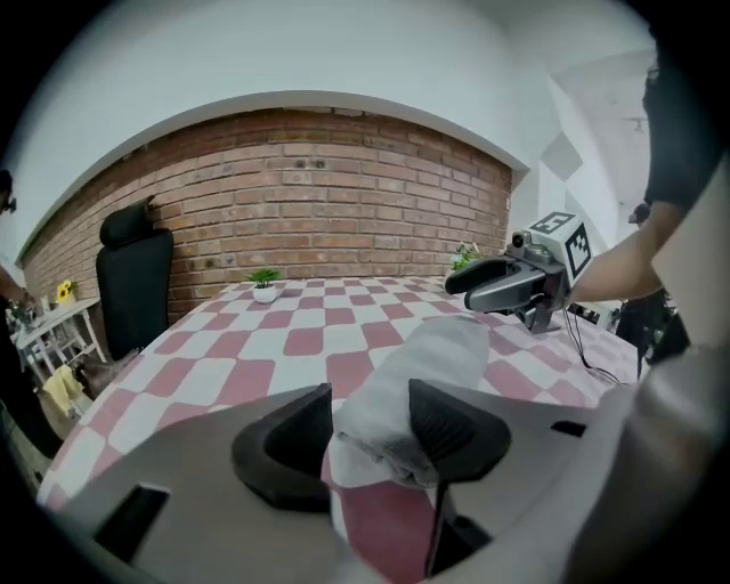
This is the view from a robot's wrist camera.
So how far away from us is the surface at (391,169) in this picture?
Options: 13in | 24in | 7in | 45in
24in
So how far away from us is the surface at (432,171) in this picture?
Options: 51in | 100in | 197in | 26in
26in
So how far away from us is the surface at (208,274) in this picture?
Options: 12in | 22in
22in
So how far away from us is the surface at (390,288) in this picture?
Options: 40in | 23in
23in
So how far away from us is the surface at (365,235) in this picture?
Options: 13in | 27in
27in
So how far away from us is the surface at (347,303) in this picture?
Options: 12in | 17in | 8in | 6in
17in
